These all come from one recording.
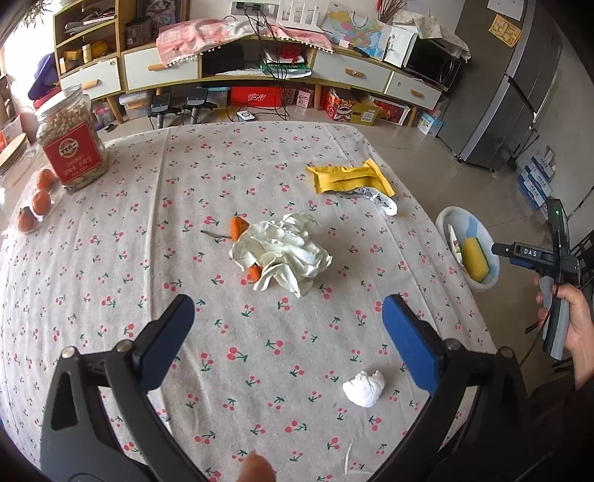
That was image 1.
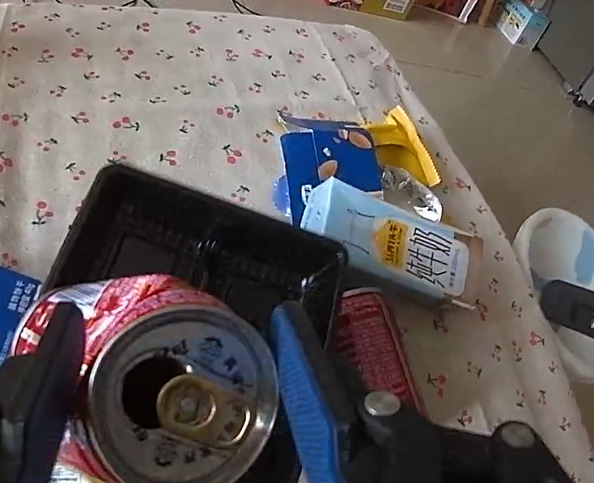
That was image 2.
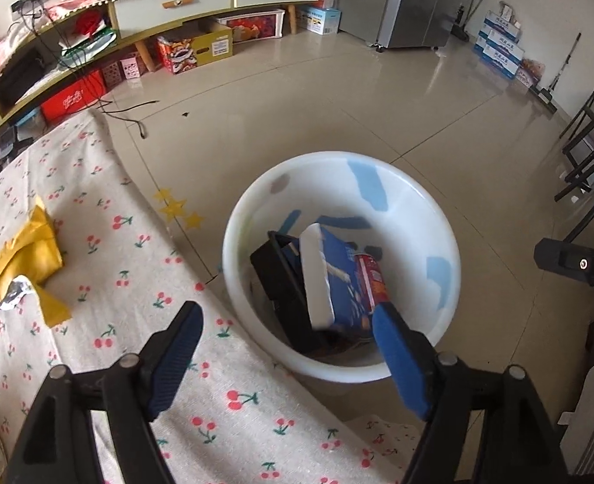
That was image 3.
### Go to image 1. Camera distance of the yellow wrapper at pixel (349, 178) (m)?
0.310 m

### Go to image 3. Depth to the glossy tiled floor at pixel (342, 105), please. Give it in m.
0.789 m

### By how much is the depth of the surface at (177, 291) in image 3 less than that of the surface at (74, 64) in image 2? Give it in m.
0.167 m

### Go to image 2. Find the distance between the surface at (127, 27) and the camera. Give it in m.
0.366 m

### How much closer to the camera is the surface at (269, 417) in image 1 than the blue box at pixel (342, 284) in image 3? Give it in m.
0.064 m

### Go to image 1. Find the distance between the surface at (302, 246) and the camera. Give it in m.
0.209 m

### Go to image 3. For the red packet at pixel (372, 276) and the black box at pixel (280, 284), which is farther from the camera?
the red packet

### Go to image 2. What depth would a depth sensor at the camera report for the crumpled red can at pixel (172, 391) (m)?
0.098 m

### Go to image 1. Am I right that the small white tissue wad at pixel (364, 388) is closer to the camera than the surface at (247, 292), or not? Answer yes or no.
yes

